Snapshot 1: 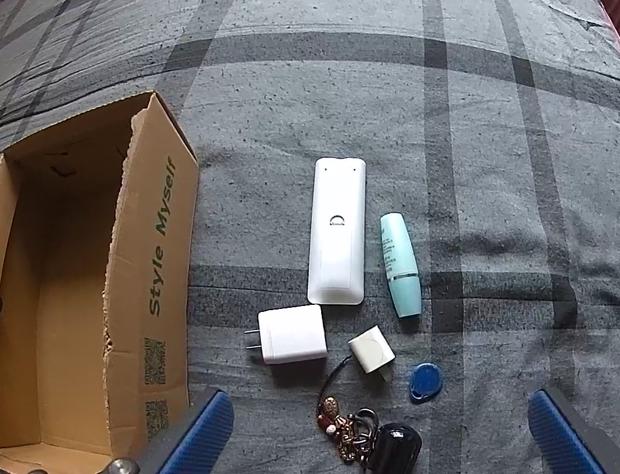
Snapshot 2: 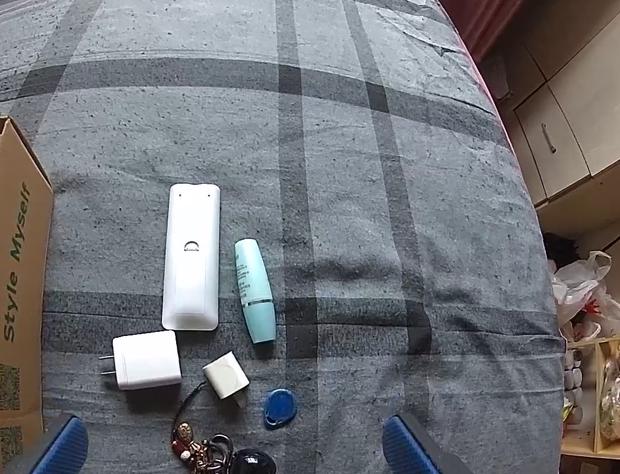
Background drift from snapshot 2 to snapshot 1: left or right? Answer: right
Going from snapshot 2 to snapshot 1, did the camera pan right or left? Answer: left
